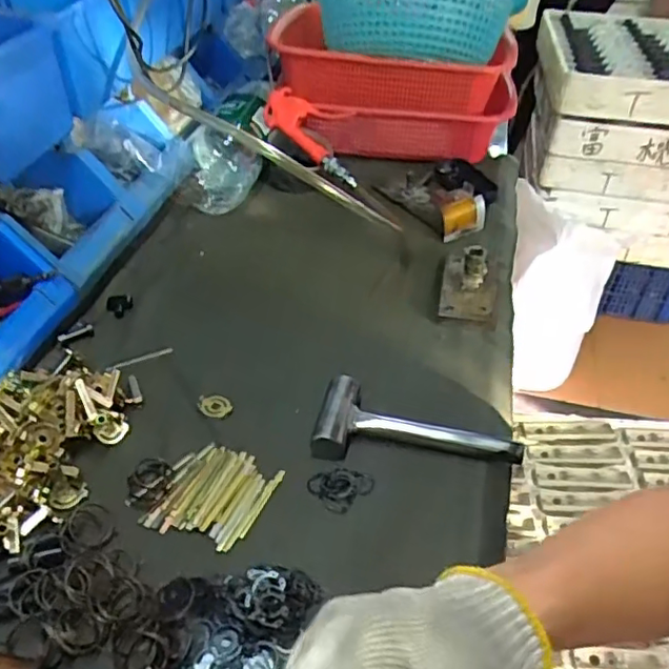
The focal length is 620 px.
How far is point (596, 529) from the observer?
0.37m

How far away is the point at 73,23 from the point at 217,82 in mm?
390

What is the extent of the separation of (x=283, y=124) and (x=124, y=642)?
691mm

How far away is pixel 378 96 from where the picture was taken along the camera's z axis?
3.136ft

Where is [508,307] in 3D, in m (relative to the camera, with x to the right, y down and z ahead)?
(0.187, -0.029, 0.671)

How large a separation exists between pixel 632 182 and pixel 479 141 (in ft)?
2.59

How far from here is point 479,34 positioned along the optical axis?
0.93 m

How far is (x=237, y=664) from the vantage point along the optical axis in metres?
0.41

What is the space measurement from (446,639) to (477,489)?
26.5 centimetres

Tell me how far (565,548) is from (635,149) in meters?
1.43

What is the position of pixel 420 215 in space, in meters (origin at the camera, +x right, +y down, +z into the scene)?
(0.118, -0.164, 0.858)

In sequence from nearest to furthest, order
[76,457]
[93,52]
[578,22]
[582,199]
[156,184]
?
[76,457], [93,52], [156,184], [582,199], [578,22]

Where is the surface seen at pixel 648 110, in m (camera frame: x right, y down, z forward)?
(0.737, -0.525, 1.464)

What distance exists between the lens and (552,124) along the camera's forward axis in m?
1.49

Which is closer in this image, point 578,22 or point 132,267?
point 132,267

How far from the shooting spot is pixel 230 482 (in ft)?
1.70

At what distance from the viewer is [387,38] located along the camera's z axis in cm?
83.9

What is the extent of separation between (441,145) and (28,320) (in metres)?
0.64

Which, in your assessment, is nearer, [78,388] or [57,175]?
[78,388]

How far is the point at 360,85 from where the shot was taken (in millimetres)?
934

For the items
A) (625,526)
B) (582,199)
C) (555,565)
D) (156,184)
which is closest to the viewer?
(555,565)

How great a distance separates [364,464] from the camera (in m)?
0.53
